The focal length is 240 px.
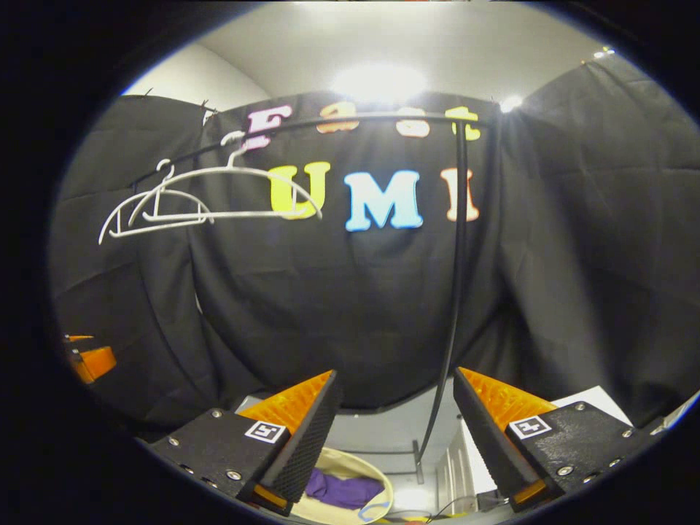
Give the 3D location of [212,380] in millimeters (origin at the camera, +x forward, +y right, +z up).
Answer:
(919, -769, -680)

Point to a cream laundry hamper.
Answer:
(367, 465)

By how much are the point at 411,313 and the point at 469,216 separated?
23.90 inches

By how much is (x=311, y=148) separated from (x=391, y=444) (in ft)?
5.51

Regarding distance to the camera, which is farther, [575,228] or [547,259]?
[547,259]

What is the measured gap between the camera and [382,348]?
40.98 inches

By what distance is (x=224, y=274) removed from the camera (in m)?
1.06

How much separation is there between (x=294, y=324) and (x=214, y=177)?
3.279 ft

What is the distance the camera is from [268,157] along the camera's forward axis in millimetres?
1092

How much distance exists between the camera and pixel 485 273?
1020 millimetres

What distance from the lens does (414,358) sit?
3.477ft

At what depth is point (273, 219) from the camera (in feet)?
3.49

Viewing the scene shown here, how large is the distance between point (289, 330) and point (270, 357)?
0.22m

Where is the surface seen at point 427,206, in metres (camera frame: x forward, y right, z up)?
(1.028, 0.359, 0.304)

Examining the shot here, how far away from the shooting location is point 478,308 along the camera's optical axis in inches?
41.44

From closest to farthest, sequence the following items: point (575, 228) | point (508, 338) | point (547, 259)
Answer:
point (575, 228) < point (547, 259) < point (508, 338)

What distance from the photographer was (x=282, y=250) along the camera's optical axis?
106.2 cm

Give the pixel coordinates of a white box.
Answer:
[586, 397]

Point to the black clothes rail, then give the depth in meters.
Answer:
[364,116], 0.318 meters

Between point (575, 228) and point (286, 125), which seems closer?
point (286, 125)
